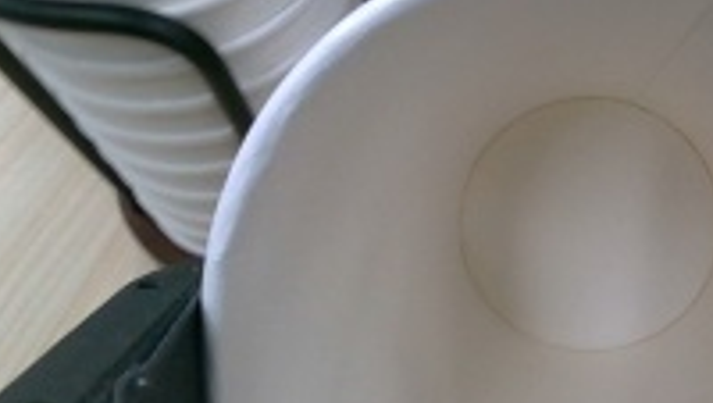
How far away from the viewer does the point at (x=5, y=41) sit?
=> Roughly 20.0 centimetres from the viewpoint.
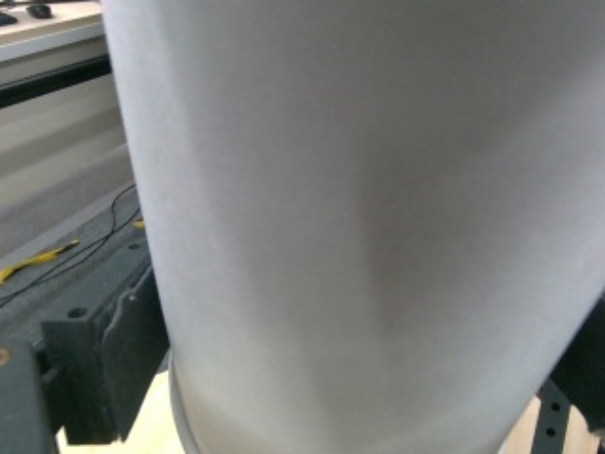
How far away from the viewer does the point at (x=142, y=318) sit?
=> Roughly 7.7 centimetres from the viewpoint.
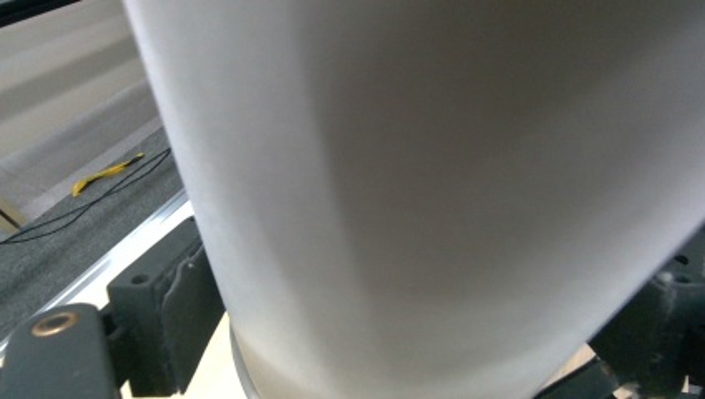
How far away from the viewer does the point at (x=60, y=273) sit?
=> Roughly 113.0 centimetres from the viewpoint.
